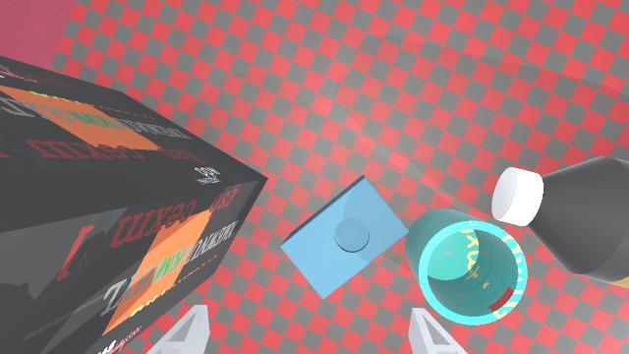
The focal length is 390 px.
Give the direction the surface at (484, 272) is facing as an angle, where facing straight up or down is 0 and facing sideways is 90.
89 deg.

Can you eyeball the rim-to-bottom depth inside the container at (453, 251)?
5.7 cm.

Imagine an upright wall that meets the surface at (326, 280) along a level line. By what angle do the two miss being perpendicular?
0 deg.

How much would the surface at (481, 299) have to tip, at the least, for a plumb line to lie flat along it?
1 deg.

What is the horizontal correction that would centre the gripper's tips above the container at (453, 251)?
7.3 cm.

